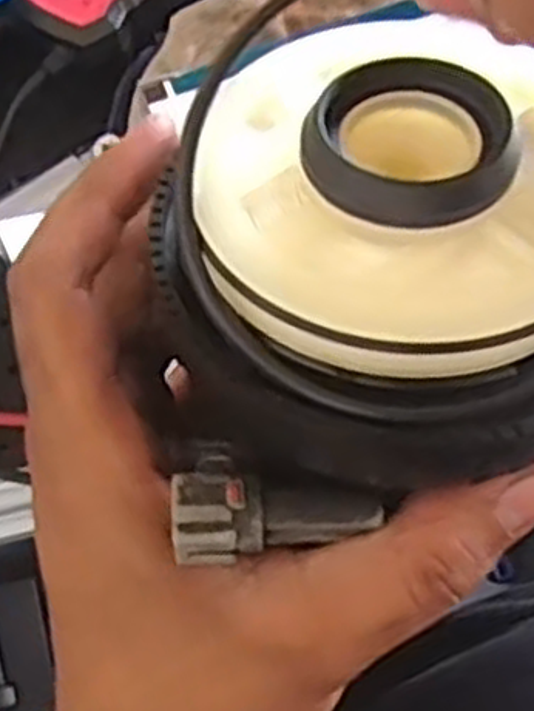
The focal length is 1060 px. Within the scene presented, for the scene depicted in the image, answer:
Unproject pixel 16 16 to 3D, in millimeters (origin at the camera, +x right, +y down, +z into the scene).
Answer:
(-113, -154, 466)

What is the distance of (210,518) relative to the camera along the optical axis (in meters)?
0.209

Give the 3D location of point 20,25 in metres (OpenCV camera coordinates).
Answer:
(-0.111, -0.149, 0.466)

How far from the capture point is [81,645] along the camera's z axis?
0.769ft

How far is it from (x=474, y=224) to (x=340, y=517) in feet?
0.204

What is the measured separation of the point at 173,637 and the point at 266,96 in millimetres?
114

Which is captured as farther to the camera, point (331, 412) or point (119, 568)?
point (119, 568)

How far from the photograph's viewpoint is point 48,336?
8.73 inches

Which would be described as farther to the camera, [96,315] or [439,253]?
[96,315]

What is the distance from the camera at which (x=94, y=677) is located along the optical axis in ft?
0.767

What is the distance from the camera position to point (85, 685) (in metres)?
0.236

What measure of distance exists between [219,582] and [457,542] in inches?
1.90

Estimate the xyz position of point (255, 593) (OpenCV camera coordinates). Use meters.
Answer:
(-0.003, 0.048, 0.218)

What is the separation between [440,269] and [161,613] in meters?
0.093

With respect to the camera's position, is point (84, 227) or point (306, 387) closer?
point (306, 387)

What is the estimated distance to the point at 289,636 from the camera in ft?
0.704

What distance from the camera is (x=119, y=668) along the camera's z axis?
23.0 centimetres

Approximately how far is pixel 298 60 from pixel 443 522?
0.319 feet

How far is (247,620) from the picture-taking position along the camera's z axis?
217mm

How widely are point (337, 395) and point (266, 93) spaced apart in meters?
0.067

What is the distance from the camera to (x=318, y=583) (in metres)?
0.216
